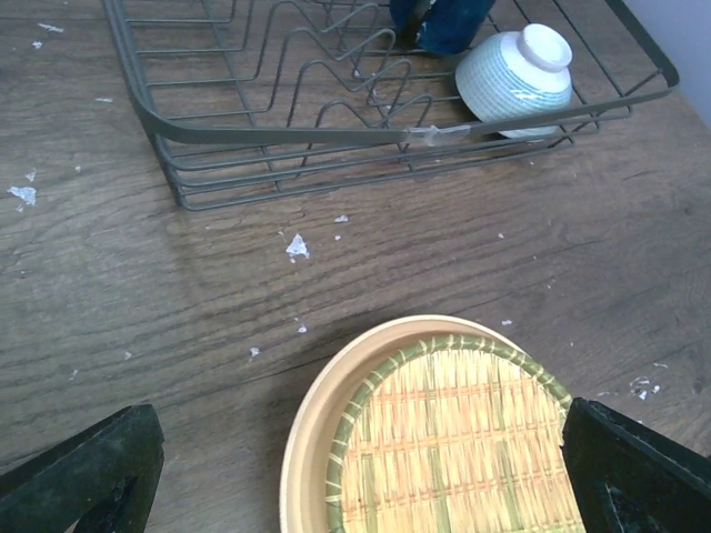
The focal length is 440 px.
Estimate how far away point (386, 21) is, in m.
0.44
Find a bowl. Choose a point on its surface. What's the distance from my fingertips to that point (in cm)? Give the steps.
Where the fingertips would meet: at (362, 428), depth ≈ 9.5 cm
Bowl: at (514, 77), depth ≈ 36.3 cm
Ahead = object depth − fingertip depth = 36.3 − 9.5 = 26.8 cm
Right of the fingertips ≈ 13.0 cm
Down from the fingertips ≈ -19.7 cm
Distance = √(ahead² + right² + down²) = √(26.8² + 13.0² + (-19.7)²) = 35.7 cm
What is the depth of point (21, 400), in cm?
21.2
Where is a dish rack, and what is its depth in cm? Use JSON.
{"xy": [264, 99], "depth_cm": 34.5}
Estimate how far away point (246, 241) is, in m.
0.29
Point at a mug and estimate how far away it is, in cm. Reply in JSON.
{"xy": [440, 27], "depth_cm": 38.6}
